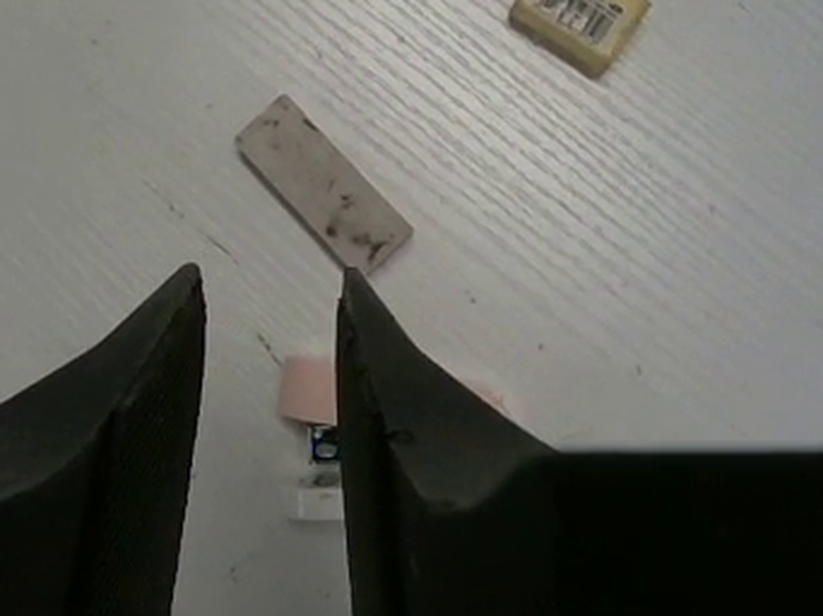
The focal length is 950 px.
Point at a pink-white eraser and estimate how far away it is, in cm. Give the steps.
Position in the image: (304, 400)
Edges: (308, 357), (308, 422)
Span in pixels = 422 - 357 = 65 px
Actual span: about 1.8 cm
Depth = focal length * actual span / span in pixels = 950 * 1.8 / 65 = 26.3 cm
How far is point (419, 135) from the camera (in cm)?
27.3
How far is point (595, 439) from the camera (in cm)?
25.9
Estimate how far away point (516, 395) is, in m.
0.262
